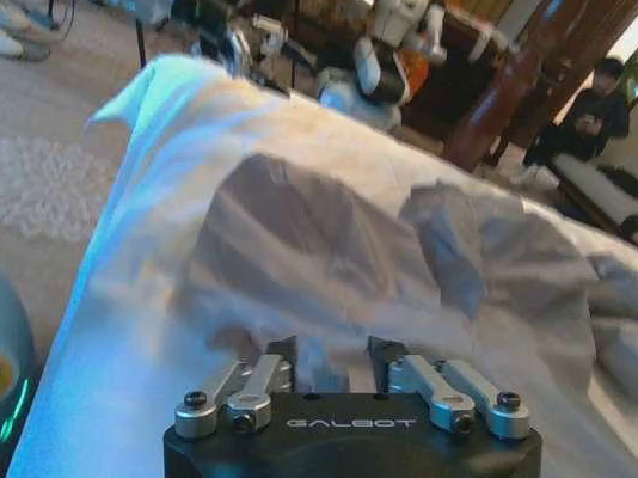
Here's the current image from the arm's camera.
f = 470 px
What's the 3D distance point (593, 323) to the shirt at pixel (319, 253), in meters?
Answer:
~0.396 m.
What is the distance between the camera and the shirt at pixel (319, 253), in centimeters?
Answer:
~49.0 cm.
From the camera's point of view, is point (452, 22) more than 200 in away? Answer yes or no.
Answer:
No.
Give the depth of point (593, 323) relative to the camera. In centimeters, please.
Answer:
~61.7 cm.
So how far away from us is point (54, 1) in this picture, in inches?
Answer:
~88.1 in.
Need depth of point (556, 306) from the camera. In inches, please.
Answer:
~23.3 in.
